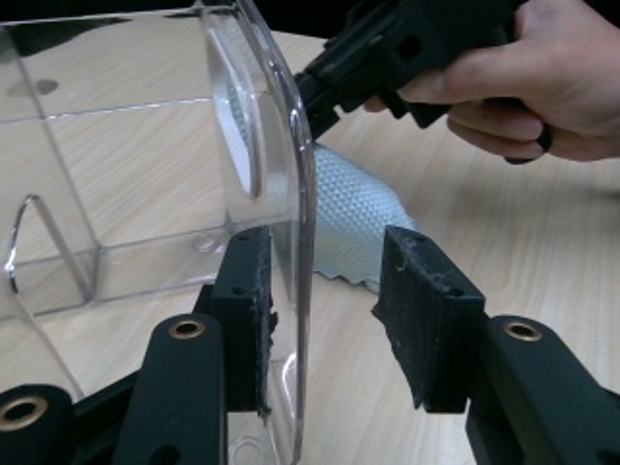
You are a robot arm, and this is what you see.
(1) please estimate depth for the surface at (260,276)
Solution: ~81mm.
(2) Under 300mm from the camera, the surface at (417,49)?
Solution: Yes.
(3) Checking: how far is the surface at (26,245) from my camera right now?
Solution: ~242mm.
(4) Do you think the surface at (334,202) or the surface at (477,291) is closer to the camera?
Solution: The surface at (477,291).
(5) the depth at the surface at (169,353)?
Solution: ~61mm.
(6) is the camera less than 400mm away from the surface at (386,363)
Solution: Yes.
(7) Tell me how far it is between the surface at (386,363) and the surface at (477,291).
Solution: ~129mm.
